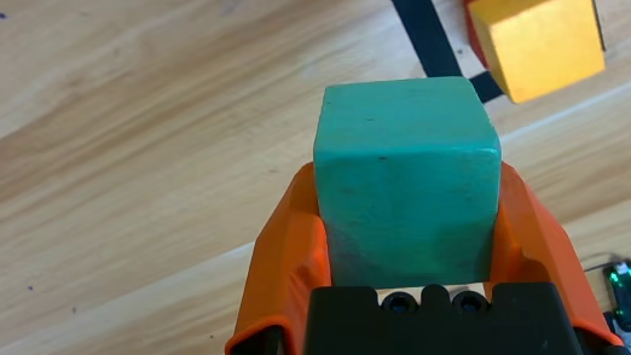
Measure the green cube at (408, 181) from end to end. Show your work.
Actual size ≈ 5.5 cm
Endpoints: (402, 79), (415, 285)
Size in pixels = √((415 − 402)² + (285 − 79)²) = 206 px
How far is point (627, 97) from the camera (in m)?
0.293
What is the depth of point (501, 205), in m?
0.115
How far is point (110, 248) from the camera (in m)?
0.332
